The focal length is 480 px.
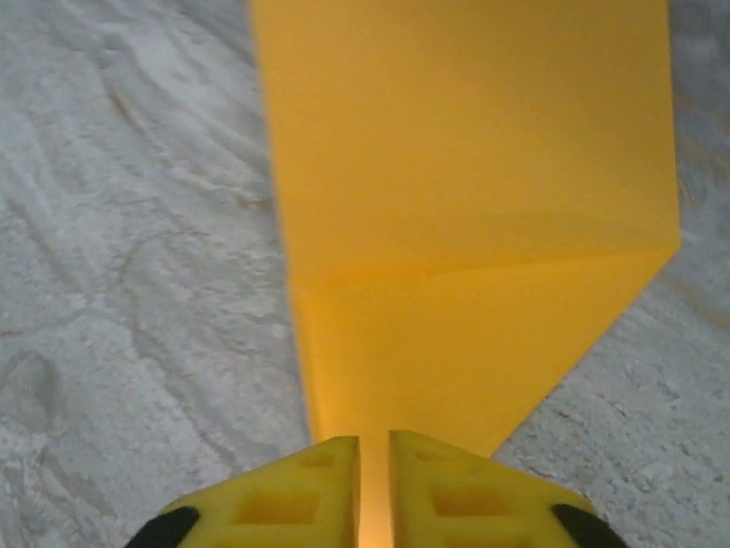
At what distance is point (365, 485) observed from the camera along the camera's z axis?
5.31 inches

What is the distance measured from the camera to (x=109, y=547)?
0.533 ft

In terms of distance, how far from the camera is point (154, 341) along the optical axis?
157mm

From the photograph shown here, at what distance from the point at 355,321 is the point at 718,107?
10.4cm

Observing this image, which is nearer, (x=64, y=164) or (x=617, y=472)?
(x=617, y=472)

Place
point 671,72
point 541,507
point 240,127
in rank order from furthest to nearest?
point 240,127, point 671,72, point 541,507

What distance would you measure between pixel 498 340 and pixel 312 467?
6.6cm

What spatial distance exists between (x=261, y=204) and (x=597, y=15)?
0.103m

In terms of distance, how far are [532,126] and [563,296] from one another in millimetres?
43

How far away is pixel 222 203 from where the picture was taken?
0.149 meters

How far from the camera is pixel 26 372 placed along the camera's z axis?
172 mm

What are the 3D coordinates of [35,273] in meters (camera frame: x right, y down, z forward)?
(-0.119, 0.000, 0.171)

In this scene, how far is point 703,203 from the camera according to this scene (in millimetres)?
113

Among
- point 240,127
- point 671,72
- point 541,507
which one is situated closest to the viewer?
point 541,507

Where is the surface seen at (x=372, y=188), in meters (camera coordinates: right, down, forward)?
(0.002, -0.023, 0.130)

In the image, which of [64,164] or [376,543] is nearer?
[376,543]

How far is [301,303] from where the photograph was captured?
141 millimetres

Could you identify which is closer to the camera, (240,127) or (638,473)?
(638,473)

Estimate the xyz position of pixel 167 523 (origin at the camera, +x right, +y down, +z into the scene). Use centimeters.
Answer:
(-2.5, 3.2, 6.1)

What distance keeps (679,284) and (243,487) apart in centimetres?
10.9

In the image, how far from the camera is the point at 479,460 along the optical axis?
0.077 meters

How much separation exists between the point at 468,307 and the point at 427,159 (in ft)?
0.134

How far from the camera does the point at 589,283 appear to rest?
0.118m
